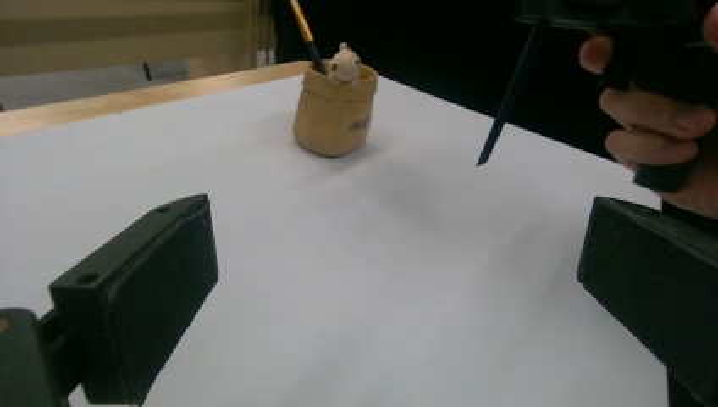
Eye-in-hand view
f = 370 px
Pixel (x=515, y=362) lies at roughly 21 cm from the camera.
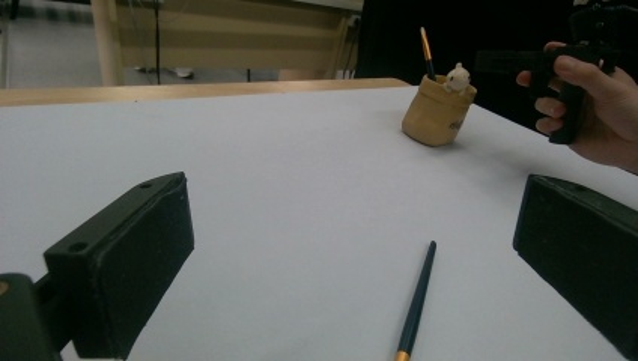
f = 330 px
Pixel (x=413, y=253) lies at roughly 25 cm from the camera.
